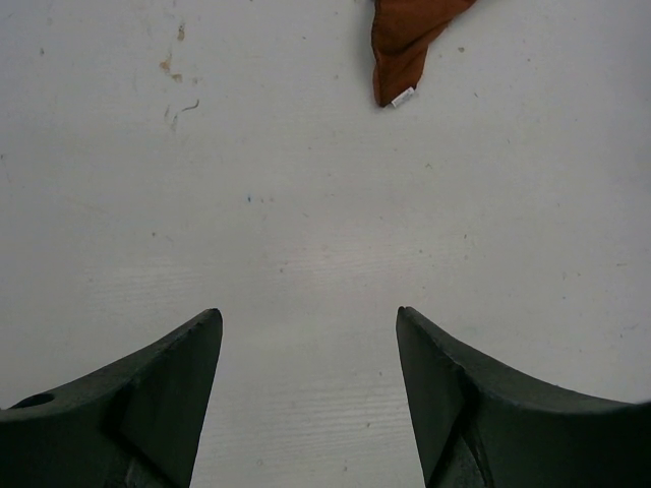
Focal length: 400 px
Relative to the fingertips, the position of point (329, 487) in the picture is lower.
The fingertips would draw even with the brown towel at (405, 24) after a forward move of 28.4cm.
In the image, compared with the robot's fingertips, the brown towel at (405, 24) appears higher.
